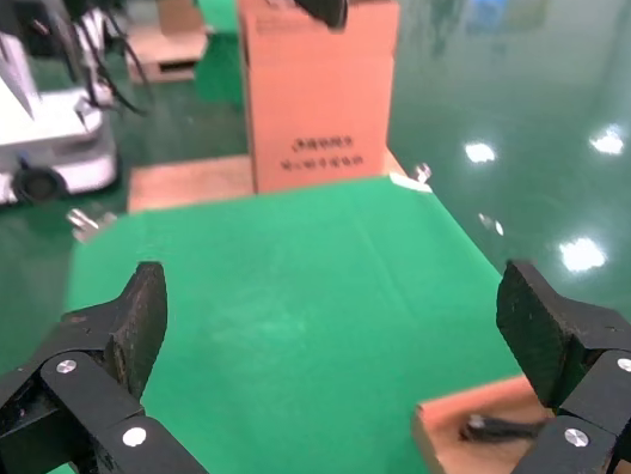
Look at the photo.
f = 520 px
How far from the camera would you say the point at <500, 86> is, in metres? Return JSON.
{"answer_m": 2.622}
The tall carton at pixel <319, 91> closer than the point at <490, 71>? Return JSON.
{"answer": true}
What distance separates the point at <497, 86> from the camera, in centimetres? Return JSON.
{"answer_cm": 262.2}
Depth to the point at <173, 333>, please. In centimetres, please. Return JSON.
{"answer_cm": 63.9}
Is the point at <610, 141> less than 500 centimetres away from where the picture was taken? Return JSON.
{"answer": true}
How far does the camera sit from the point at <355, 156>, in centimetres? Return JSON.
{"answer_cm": 154.3}
